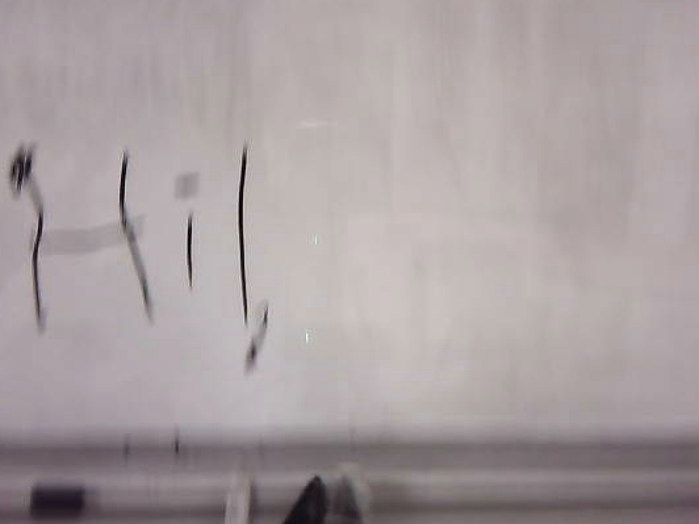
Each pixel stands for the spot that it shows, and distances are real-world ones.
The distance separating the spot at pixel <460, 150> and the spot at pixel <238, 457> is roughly 11 inches.
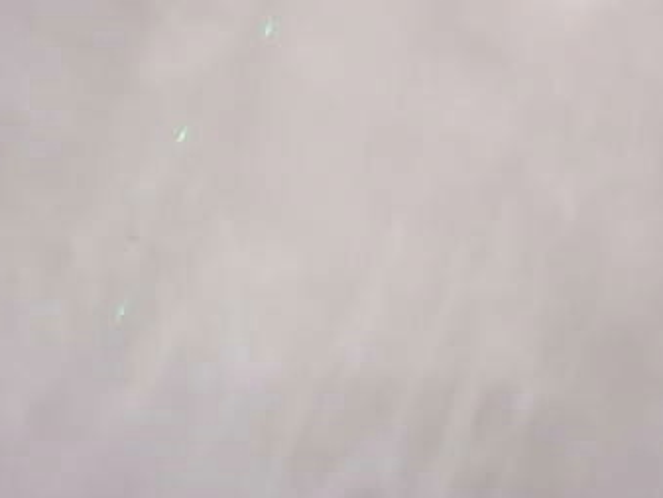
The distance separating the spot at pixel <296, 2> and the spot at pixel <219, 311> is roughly 2 inches.
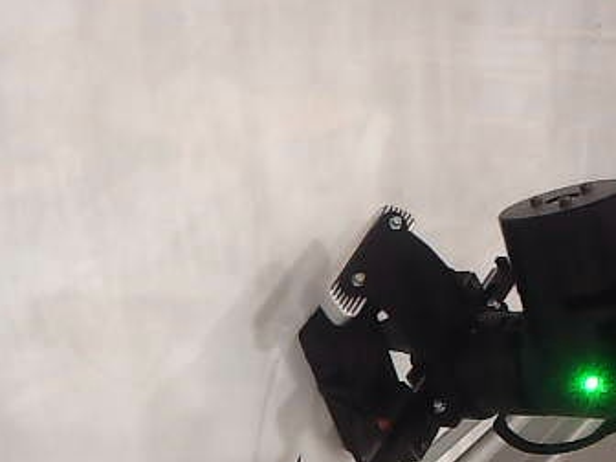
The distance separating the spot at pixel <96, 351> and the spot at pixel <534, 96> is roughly 17 inches.
